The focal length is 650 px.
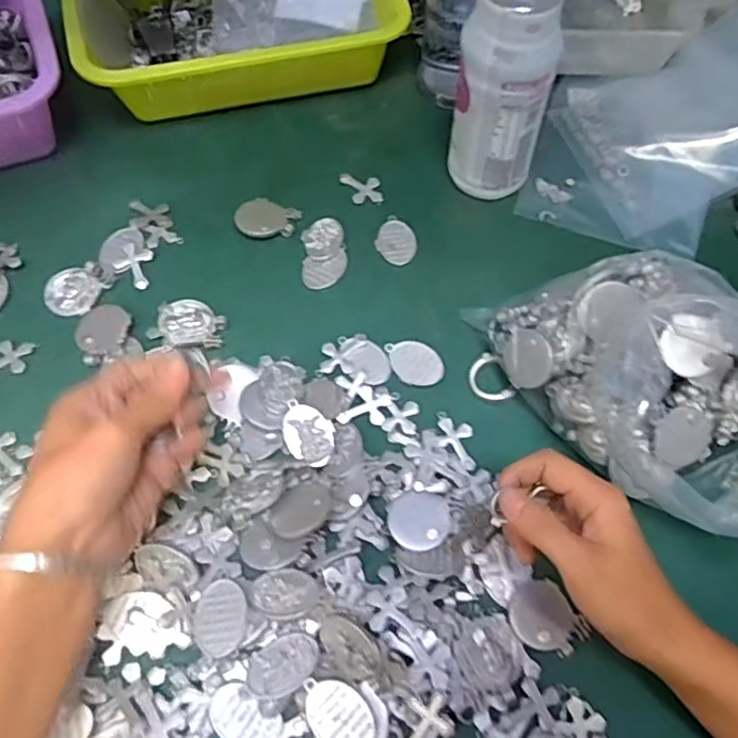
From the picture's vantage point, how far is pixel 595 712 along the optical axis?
1.195ft

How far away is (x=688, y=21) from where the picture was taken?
57.5cm

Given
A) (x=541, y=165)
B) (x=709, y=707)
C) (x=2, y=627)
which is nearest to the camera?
(x=2, y=627)

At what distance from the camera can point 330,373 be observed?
0.464 metres

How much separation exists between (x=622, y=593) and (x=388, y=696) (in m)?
0.150

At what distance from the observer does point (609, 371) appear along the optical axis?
0.407 m

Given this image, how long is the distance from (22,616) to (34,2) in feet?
1.570

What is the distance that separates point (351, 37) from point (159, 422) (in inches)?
15.63

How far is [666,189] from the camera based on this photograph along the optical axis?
52.0 cm

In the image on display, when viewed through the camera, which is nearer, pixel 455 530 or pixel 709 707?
pixel 709 707

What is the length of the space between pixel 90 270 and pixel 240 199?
126 mm

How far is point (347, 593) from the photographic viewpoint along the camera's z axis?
392mm

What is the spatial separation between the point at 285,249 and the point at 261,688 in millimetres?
308

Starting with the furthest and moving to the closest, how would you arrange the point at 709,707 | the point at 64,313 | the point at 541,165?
the point at 541,165 > the point at 64,313 > the point at 709,707

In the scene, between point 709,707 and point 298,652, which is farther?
point 298,652

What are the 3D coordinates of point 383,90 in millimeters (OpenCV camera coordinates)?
(15, -253, 586)

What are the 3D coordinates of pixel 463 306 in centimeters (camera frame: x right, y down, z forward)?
(7.4, -4.8, 49.5)

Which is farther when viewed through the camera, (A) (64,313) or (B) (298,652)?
(A) (64,313)

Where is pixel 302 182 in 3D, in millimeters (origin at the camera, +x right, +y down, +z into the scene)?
(-53, -154, 541)

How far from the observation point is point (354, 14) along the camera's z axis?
0.570 meters

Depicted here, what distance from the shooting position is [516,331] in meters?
0.434

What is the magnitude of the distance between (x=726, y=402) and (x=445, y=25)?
36.1 cm

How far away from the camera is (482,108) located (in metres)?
0.455
